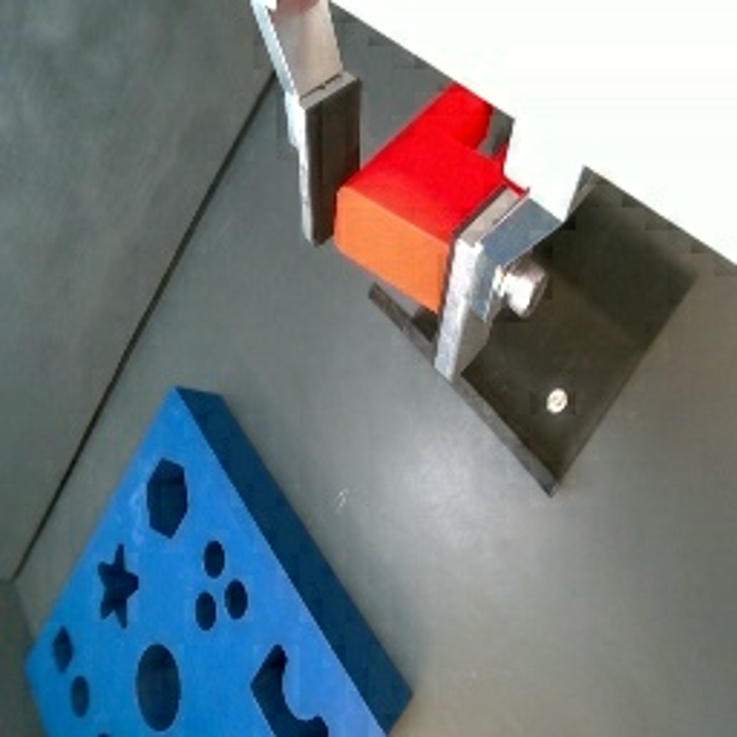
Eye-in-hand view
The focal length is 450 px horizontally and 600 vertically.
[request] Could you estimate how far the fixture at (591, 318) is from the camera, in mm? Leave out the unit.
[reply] 262
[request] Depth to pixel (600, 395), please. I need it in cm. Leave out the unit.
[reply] 25.5
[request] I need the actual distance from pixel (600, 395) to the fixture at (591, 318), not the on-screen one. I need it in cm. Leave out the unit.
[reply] 3.4
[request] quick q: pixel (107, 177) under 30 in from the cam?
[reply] yes
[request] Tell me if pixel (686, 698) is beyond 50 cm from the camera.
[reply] no
